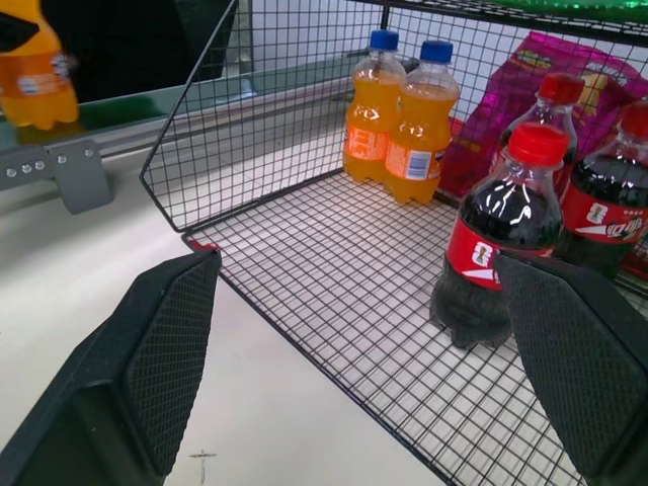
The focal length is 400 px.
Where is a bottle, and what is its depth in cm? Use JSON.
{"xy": [509, 210], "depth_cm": 23.6}
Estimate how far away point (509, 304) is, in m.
0.094
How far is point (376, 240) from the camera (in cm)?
40.1
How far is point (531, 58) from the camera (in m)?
0.424
